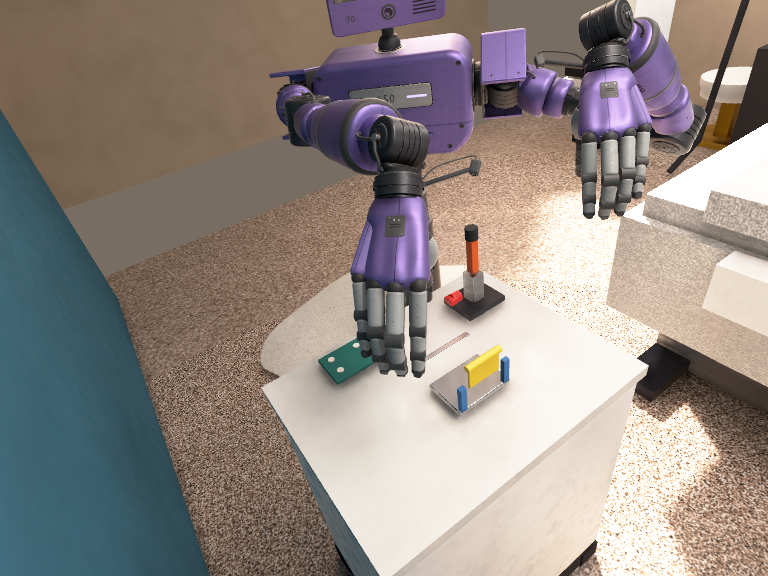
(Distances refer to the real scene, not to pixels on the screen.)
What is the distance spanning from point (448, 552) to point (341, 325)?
5.698ft

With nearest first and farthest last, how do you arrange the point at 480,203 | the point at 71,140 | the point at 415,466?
1. the point at 415,466
2. the point at 480,203
3. the point at 71,140

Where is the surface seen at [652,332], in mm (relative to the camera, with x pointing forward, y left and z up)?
(2197, -1266, -210)

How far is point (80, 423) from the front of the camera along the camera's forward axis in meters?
1.116

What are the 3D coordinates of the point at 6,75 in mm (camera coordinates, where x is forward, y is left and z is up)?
(3975, 3222, 1814)

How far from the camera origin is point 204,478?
192.0 cm

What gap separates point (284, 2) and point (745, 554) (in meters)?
5.633

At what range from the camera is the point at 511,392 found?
0.976m

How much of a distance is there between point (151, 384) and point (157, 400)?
0.459 feet

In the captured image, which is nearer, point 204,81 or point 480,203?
point 480,203

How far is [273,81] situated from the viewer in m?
5.219

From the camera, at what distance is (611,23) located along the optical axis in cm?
94.5

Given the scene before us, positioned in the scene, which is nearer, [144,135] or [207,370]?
[207,370]

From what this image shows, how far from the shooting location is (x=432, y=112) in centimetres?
147.7

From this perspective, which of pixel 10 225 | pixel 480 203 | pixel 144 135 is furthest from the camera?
pixel 144 135

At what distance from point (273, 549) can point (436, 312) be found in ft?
3.601

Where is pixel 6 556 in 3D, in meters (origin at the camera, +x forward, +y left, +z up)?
(0.588, 0.476, -0.339)

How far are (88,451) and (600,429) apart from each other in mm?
1154

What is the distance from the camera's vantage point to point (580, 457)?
1021 millimetres

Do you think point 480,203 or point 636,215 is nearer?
point 636,215

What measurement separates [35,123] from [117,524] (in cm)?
457.7

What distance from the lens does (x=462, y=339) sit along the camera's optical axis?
1.122m

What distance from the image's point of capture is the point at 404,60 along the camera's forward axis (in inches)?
54.72
